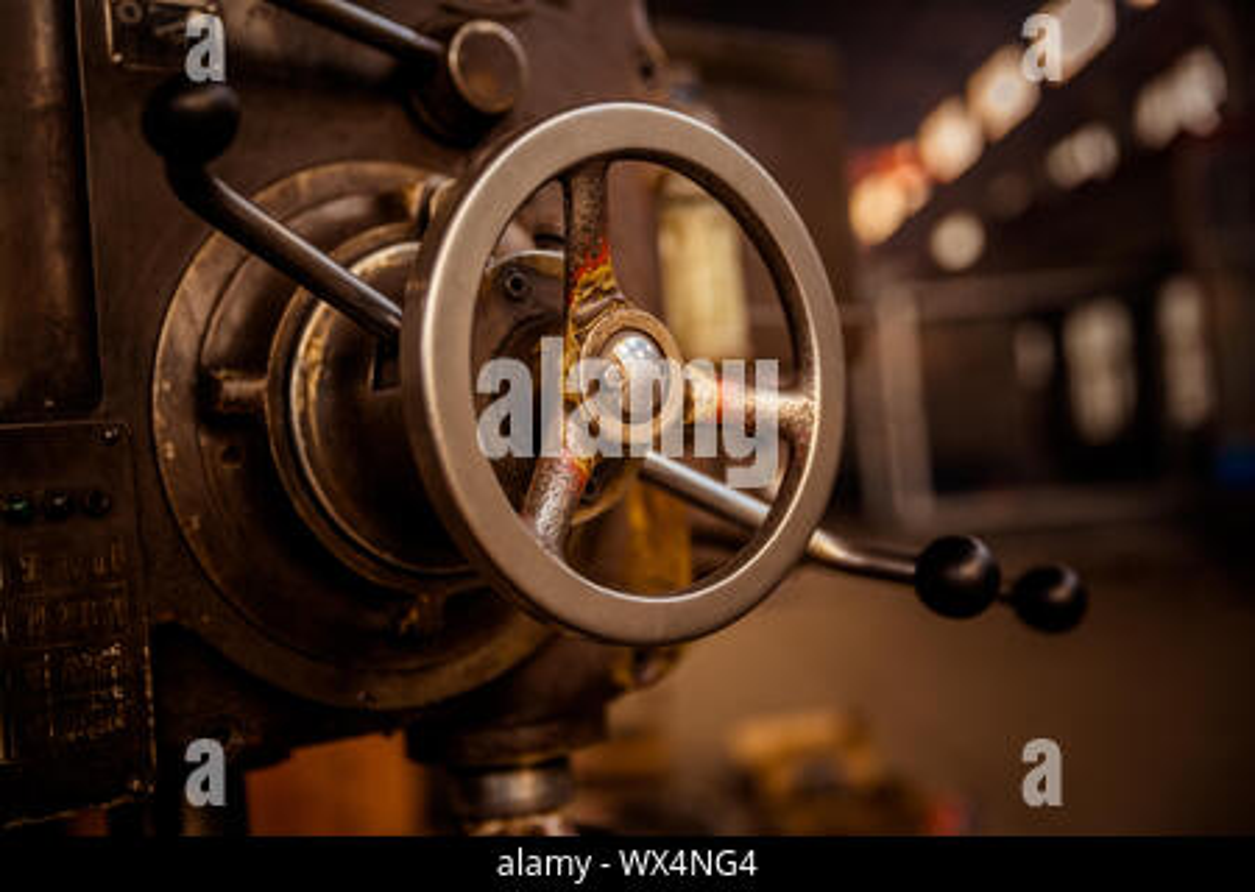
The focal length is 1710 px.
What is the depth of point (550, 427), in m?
0.641
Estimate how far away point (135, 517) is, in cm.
67.4
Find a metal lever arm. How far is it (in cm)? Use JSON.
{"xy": [932, 570], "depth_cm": 73.3}
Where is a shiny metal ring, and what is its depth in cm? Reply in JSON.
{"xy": [453, 372], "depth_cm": 58.5}
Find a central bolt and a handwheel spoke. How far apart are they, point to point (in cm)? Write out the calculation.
Central bolt: pixel (637, 374), depth ≈ 63.9 cm
Handwheel spoke: pixel (589, 246), depth ≈ 65.7 cm
Gap across the image ≈ 5.3 cm
Depth gap = 65.7 - 63.9 = 1.8 cm
Straight-line distance = √(gap across the image² + depth gap²) = √(5.3² + 1.8²) = 5.6 cm
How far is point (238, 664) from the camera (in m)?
0.699
